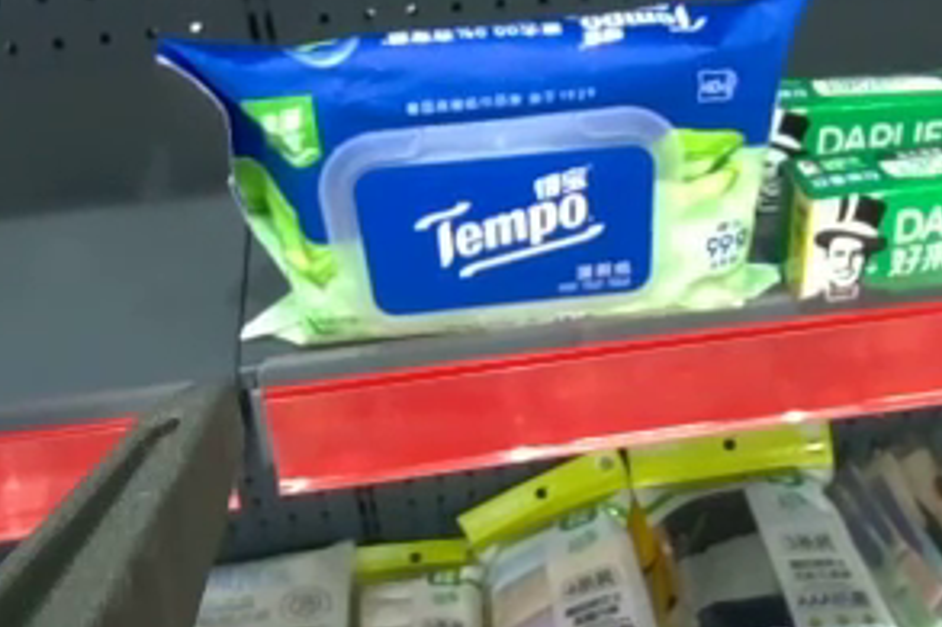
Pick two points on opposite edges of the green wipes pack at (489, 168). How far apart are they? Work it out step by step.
Physical span: about 14.2 cm
Opposite edges: (240, 193), (765, 142)
Span in the image = sqrt((765 - 240)^2 + (193 - 142)^2) = 527 px
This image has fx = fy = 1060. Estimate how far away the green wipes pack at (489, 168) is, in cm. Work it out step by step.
Depth = focal length * physical span / span in the image = 1060 * 14.2 / 527 = 28.6 cm
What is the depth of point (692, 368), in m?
0.311
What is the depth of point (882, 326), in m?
0.313
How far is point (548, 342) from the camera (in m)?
0.304
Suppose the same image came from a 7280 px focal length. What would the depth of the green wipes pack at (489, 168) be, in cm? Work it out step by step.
Depth = focal length * physical span / span in the image = 7280 * 14.2 / 527 = 196.2 cm
